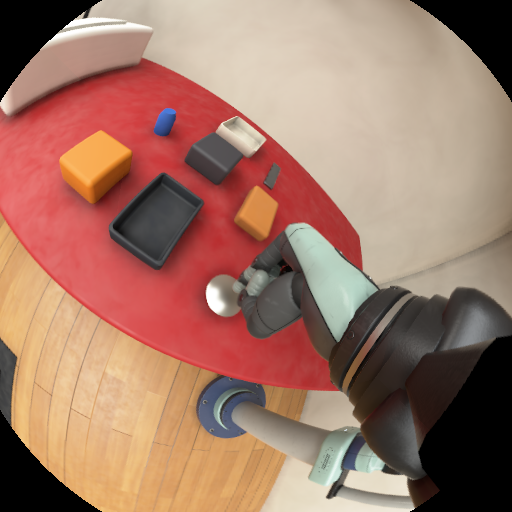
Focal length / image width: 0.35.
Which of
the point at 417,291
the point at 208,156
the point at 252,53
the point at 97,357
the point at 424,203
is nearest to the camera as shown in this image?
the point at 208,156

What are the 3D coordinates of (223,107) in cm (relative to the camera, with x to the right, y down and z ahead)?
(-11.2, -51.1, 46.4)

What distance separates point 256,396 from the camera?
0.83m

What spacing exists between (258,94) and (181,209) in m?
0.69

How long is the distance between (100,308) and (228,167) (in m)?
0.30

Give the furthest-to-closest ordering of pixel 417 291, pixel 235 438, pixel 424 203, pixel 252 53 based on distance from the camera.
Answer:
pixel 417 291 > pixel 235 438 > pixel 424 203 > pixel 252 53

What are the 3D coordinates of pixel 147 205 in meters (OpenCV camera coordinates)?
(-0.162, -0.075, 0.228)

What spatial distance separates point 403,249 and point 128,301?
141.8 cm

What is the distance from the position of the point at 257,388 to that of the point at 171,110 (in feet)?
4.47

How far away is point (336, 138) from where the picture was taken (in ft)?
2.04

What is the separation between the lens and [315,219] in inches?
21.42

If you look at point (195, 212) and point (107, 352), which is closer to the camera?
point (195, 212)

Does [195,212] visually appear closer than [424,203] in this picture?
Yes

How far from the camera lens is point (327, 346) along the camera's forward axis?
2.71 inches

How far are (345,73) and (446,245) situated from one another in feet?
4.09

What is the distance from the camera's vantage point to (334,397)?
1026 millimetres

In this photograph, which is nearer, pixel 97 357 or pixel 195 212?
pixel 195 212

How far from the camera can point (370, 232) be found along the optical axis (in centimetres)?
96.4

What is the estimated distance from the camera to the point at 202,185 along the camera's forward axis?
1.021ft

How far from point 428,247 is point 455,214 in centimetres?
32.9

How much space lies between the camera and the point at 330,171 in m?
0.77

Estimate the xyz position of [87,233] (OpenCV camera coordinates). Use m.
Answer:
(-0.225, -0.030, 0.164)

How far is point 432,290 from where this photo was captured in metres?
0.87
